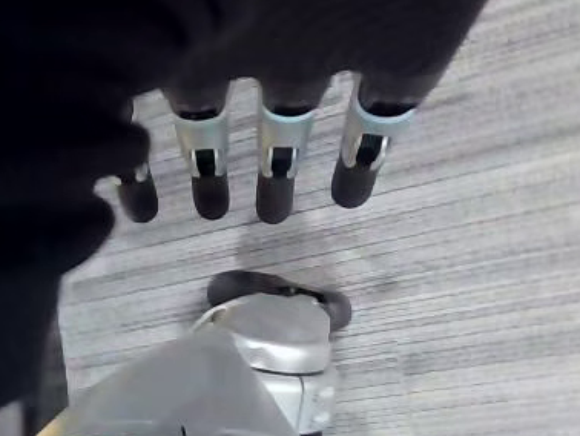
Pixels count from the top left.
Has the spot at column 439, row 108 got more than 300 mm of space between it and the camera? Yes.
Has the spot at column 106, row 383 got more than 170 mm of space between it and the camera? Yes.
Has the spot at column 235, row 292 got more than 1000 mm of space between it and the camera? No.
